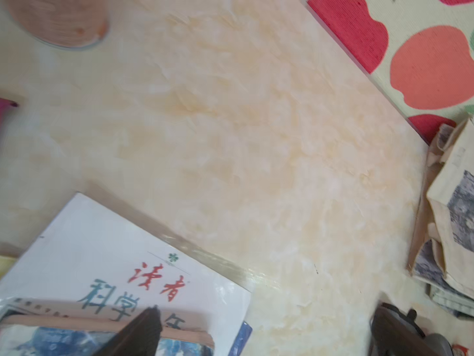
Question: left or right of the gripper, the white magazine located at (119, 252)?
Answer: left

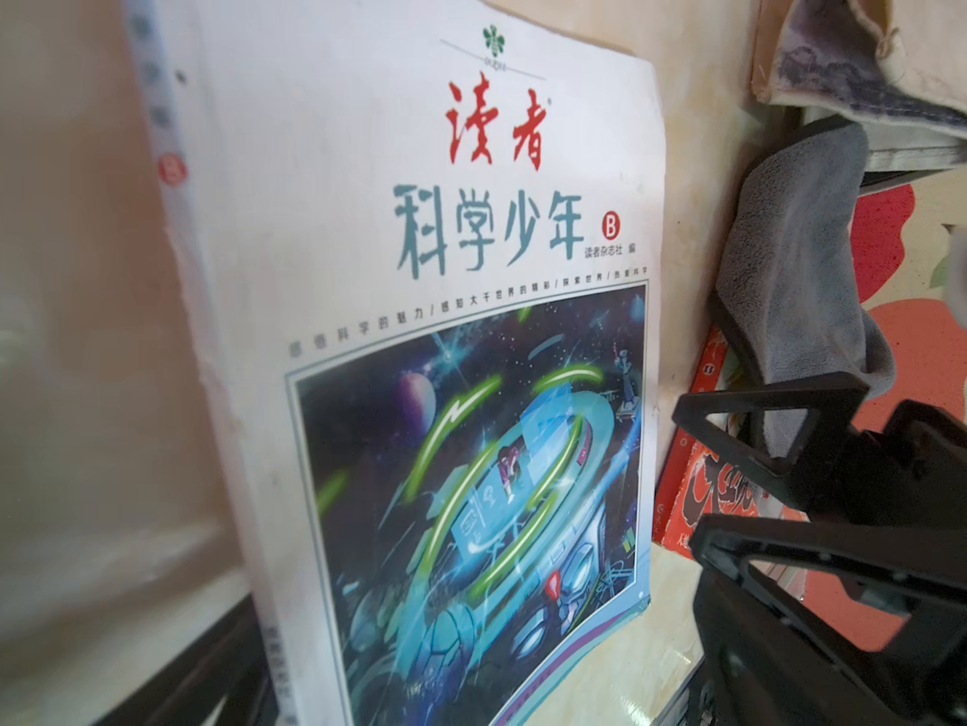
Question: left or right of the gripper, the grey cloth located at (792, 263)?
Answer: right

